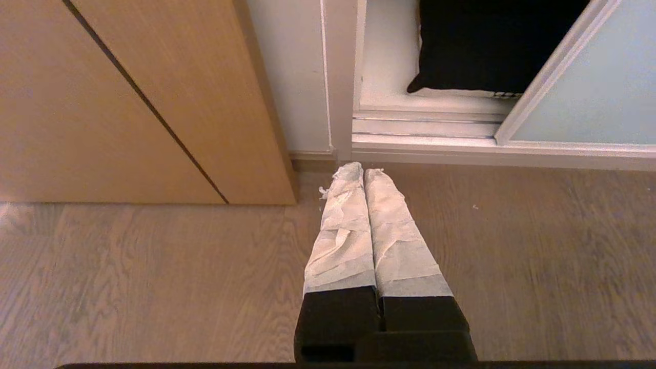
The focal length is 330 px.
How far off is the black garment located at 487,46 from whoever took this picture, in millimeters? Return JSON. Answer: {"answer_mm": 745}
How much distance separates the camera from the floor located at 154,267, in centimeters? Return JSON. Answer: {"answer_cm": 71.4}
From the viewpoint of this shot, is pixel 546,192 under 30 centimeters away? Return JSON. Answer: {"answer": false}
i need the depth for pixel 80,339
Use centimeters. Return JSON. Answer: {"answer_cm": 66.1}
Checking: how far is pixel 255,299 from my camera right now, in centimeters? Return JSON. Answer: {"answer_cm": 68.2}
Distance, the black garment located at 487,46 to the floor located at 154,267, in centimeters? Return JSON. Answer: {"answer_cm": 88.5}
